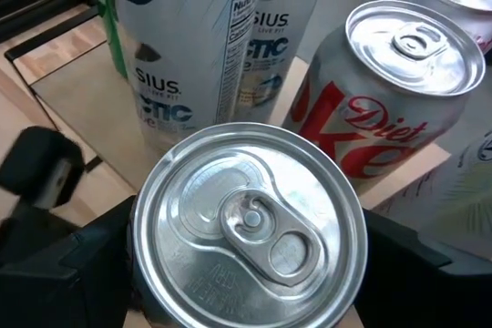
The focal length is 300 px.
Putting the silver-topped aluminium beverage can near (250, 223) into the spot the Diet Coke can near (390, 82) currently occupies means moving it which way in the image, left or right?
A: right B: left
A
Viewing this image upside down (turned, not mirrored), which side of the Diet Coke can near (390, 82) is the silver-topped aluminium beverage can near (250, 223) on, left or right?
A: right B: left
A
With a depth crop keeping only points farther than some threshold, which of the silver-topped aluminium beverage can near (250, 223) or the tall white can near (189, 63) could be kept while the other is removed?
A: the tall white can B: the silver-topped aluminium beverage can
A
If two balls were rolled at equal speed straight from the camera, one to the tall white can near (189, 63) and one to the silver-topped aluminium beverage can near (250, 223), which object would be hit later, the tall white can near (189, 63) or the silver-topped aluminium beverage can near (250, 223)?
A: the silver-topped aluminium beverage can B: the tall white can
B
